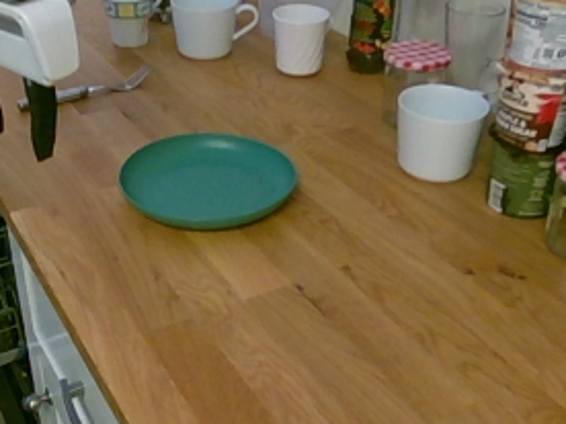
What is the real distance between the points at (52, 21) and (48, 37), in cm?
1.5
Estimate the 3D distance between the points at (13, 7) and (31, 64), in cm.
5.5
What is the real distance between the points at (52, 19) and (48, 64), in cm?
3.9
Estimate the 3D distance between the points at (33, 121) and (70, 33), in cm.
10.8
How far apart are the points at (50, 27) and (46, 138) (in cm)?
13.3
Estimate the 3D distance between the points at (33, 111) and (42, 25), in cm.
10.5
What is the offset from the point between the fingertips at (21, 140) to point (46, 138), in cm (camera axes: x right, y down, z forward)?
3.5, 0.2, -4.3
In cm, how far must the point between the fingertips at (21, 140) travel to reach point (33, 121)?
6.4
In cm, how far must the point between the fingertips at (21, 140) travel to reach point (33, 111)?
7.5
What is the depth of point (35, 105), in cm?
74.9
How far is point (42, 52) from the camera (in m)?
0.684
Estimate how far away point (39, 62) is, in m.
0.692
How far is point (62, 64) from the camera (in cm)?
70.2
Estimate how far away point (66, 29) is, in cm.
69.5
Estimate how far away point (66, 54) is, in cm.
70.1
